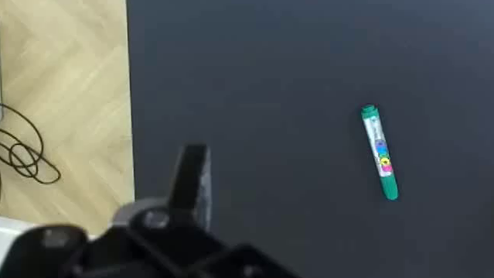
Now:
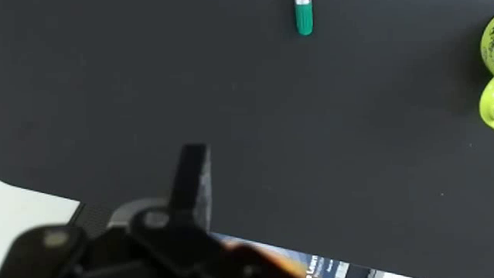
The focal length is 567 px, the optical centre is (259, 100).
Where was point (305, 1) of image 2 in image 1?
[388, 173]
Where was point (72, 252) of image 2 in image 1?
on the gripper
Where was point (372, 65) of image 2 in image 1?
[458, 217]
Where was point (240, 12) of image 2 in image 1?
[335, 185]
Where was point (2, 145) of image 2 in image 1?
out of view
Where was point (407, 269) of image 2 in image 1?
out of view
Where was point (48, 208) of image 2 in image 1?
out of view
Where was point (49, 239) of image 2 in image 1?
on the gripper
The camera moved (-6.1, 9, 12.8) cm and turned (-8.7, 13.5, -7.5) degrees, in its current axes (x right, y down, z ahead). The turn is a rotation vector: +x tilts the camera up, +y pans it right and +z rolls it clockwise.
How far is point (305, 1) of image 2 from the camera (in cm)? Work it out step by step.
Match in image 1: (388, 173)
Lens distortion: small
Without the rotation = (388, 173) rotated by (8.7, -13.5, 7.5) degrees = (247, 93)
Parallax in y = 93 - 1 = 92 px
Pixels from centre = 93 - 100 = -7 px
Depth = (focal length * move down - pixels from centre * move ahead) / parallax = (567 * 9 - (-7) * 12.8) / 92 = (5103 - (-89.6)) / 92 = 5192.6 / 92 = 56.4 cm
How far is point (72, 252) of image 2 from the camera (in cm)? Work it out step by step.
Match in image 1: it moves with the camera, so can't triangulate
Depth: about 10.4 cm
